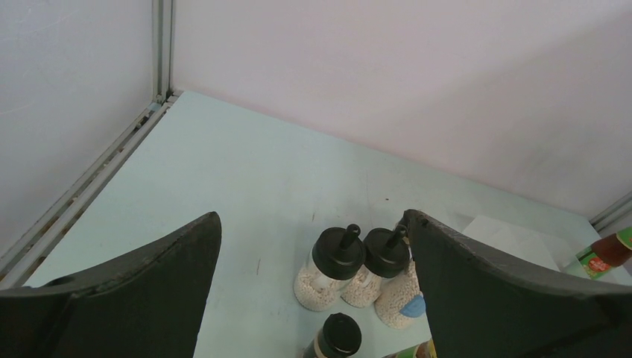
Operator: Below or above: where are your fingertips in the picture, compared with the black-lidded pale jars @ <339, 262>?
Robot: Above.
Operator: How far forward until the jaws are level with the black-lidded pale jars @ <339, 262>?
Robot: Around 8.0 cm.
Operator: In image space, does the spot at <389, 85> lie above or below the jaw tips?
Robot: Above.
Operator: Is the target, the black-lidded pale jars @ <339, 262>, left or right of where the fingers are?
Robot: Right.
